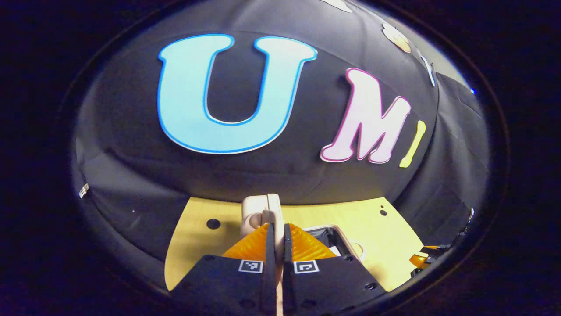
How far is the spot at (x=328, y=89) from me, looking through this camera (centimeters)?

The spot at (x=328, y=89) sits about 24.3 cm away.

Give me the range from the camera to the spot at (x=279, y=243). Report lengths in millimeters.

92 mm from the camera.

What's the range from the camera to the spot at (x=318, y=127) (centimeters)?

About 30.0 cm.

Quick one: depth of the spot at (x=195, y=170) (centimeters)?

It's 32.2 cm away.

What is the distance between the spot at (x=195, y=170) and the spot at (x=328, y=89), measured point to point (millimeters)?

Somewhere around 383 mm.

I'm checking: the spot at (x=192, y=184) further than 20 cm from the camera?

Yes

